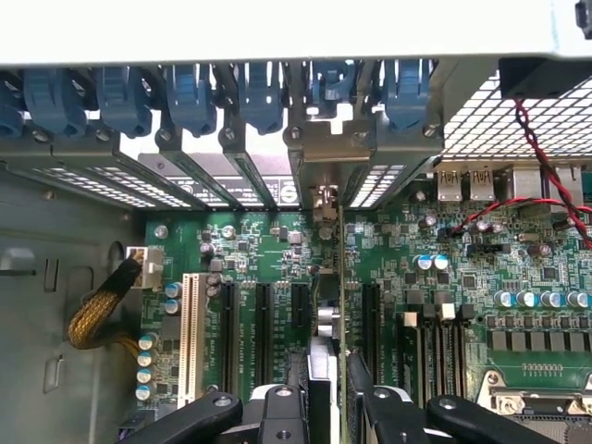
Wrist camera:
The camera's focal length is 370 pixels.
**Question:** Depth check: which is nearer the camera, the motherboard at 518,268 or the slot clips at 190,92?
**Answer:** the slot clips

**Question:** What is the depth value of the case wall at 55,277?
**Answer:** 0.158 m

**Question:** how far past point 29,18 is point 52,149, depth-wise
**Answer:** 0.041 m

